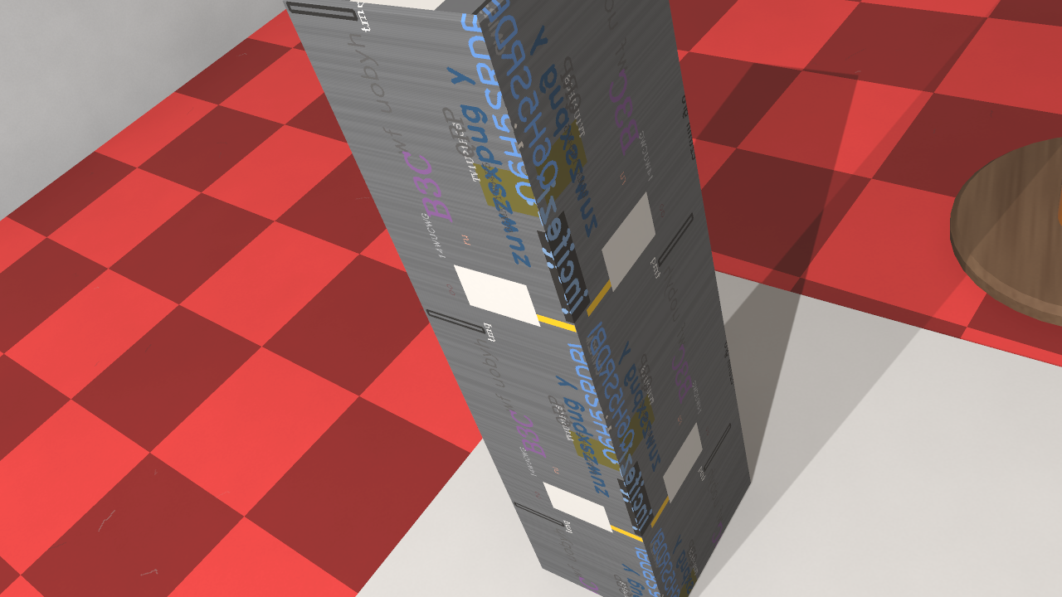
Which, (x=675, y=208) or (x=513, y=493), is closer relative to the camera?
(x=675, y=208)

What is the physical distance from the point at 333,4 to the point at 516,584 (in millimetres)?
175

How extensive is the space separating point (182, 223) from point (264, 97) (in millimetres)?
96

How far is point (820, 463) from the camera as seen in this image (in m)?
0.279

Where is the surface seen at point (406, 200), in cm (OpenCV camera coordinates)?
(-2.2, -1.8, 18.1)

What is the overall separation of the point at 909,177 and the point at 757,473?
0.135 meters

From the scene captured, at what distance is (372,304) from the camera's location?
1.233 ft

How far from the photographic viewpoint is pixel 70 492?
0.345 meters

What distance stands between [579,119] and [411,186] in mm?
33

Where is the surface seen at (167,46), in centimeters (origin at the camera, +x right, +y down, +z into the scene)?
(-19.1, -13.3, 53.0)

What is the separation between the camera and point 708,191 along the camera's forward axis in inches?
14.72

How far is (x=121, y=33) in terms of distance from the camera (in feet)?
1.671

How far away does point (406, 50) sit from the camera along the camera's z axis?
0.151m

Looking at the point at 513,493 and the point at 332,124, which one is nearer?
the point at 513,493

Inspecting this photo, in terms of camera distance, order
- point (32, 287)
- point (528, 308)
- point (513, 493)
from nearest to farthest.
point (528, 308) → point (513, 493) → point (32, 287)

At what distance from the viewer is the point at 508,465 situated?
0.786 ft

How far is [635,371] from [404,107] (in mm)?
75

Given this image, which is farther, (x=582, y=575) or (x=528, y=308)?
(x=582, y=575)

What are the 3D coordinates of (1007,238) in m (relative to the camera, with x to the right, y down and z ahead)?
(0.147, -0.019, 0.311)

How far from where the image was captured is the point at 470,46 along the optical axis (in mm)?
142

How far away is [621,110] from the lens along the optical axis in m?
0.174

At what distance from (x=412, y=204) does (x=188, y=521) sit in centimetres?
18.9

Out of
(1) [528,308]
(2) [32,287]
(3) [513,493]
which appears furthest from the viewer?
(2) [32,287]
